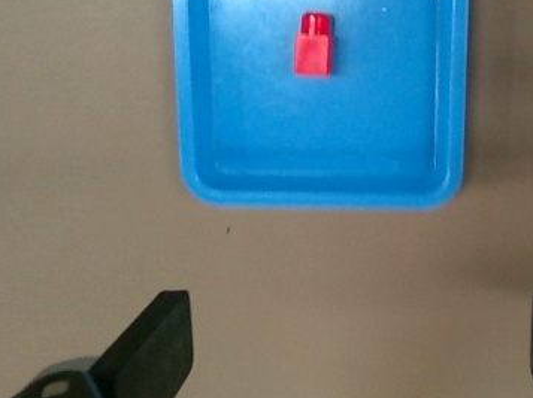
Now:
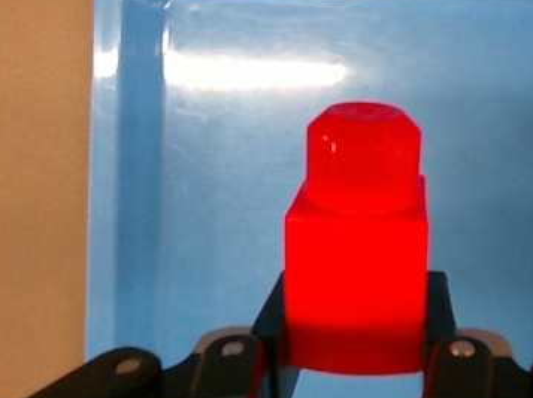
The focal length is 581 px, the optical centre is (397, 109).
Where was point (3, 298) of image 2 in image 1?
[124, 60]
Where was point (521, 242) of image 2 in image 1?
[415, 16]
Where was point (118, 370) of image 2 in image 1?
on the gripper
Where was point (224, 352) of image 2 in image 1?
on the gripper
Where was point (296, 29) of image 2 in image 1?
out of view
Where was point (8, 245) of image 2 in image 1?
[124, 29]
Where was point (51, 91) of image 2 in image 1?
out of view
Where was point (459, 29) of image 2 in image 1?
out of view
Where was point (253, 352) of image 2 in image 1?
on the gripper
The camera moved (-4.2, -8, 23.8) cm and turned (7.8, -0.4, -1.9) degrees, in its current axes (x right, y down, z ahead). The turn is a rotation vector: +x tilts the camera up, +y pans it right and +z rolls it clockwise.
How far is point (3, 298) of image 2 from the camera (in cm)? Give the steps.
Match in image 1: (124, 60)
Lens distortion: small
With the camera's turn undone = (124, 60) rotated by (-7.8, 0.4, 1.9) degrees = (130, 130)
Disparity in y = 130 - 298 = -168 px
Pixels from centre = 130 - 109 = 21 px
Depth = (focal length × move down - pixels from centre × move ahead) / disparity = (581 × (-8) - 21 × 23.8) / (-168) = (-4648 - 499.8) / (-168) = -5147.8 / (-168) = 30.6 cm
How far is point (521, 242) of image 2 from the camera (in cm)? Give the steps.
Match in image 1: (415, 16)
Lens distortion: small
With the camera's turn undone = (415, 16) rotated by (-7.8, 0.4, 1.9) degrees = (421, 97)
Disparity in y = 97 - 242 = -145 px
Pixels from centre = 97 - 109 = -12 px
Depth = (focal length × move down - pixels from centre × move ahead) / disparity = (581 × (-8) - (-12) × 23.8) / (-145) = (-4648 - (-285.6)) / (-145) = -4362.4 / (-145) = 30.1 cm
